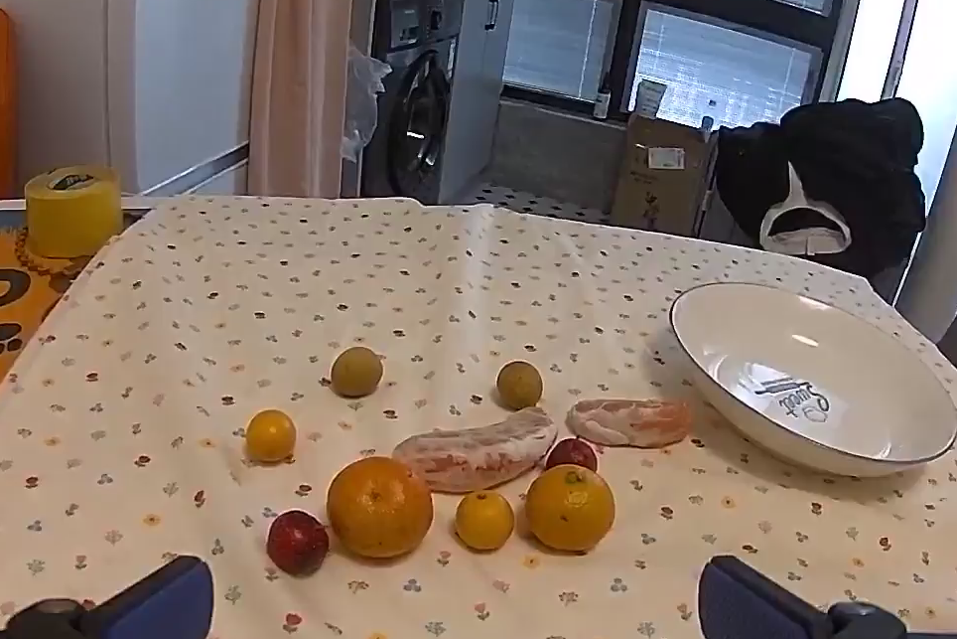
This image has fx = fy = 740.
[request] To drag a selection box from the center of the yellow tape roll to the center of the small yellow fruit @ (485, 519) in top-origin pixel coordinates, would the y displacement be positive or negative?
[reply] positive
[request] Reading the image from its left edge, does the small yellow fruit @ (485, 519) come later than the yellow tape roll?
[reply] yes
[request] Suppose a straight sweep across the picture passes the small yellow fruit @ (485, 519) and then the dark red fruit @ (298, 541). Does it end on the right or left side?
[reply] left
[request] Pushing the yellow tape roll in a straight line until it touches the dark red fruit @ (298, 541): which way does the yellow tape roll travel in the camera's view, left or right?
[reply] right
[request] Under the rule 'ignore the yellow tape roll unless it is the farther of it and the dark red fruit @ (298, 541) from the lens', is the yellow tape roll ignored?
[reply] no
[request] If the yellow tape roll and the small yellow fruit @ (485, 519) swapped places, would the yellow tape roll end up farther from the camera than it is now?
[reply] no
